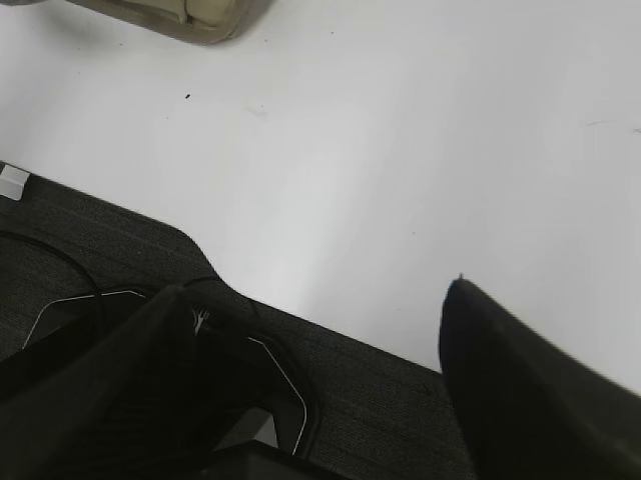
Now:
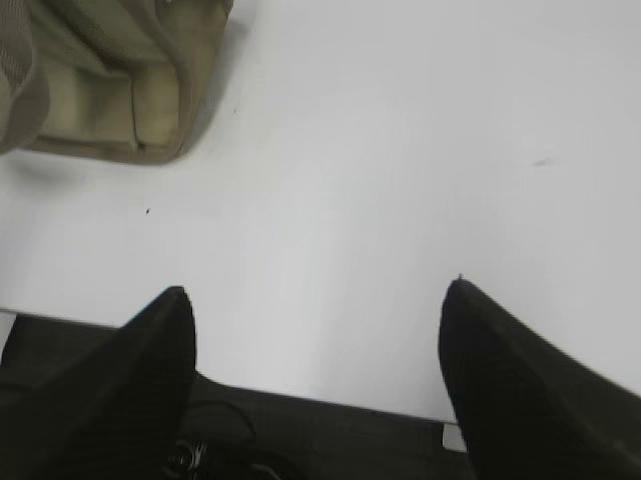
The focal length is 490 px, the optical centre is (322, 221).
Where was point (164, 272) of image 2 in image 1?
[195, 168]
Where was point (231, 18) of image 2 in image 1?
out of view
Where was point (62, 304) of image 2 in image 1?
[85, 179]
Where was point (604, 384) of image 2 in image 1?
on the gripper
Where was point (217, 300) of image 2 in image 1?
[246, 211]
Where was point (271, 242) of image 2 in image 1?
[314, 160]
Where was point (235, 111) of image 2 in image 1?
out of view
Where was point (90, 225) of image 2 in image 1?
[123, 99]
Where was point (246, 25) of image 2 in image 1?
out of view
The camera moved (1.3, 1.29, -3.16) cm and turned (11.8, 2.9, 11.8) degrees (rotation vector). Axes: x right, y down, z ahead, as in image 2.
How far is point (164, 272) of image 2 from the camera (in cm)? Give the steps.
Match in image 1: (195, 168)
Lens distortion: small
Without the rotation = (195, 168) rotated by (-11.8, -2.9, -11.8) degrees = (170, 299)
Parallax in y = 299 − 272 = 27 px
Pixels from centre = 299 − 221 = 78 px
Depth = (focal length × move down − pixels from centre × move ahead) / parallax = (490 × 1.29 − 78 × (-3.16)) / 27 = (632.1 − (-246.48)) / 27 = 878.58 / 27 = 32.5 cm
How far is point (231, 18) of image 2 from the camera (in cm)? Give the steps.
Match in image 1: out of view, so can't triangulate
Depth ≈ 41.1 cm
